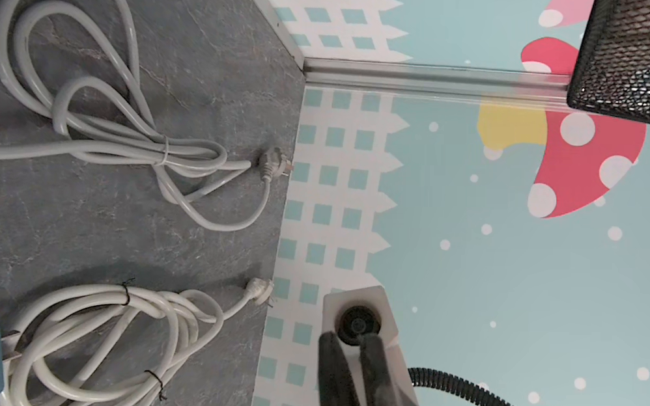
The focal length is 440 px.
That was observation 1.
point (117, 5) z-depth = 33.9 cm
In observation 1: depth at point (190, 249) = 45.7 cm
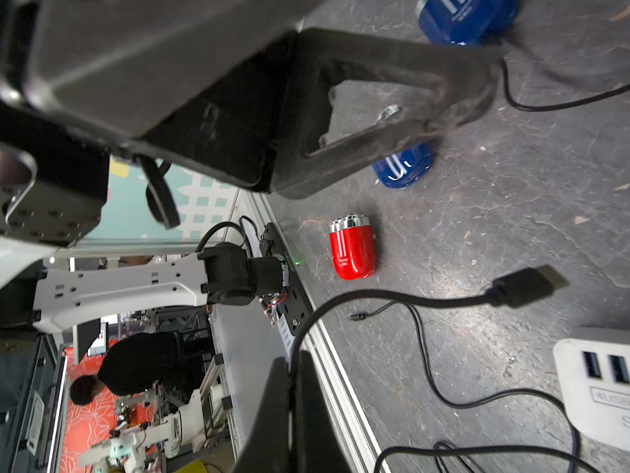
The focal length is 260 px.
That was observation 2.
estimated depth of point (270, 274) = 44.6 cm
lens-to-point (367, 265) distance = 30.5 cm
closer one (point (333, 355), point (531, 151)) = Point (531, 151)
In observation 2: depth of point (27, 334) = 26.2 cm
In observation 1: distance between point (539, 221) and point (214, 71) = 46.8 cm
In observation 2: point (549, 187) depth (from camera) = 19.6 cm
